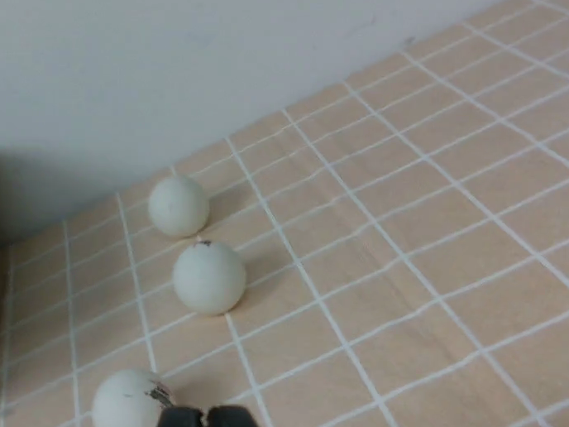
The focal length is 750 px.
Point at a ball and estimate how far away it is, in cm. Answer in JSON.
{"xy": [210, 268], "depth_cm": 39.1}
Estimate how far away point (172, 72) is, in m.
0.555
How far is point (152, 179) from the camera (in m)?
0.584
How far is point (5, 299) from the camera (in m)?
0.539
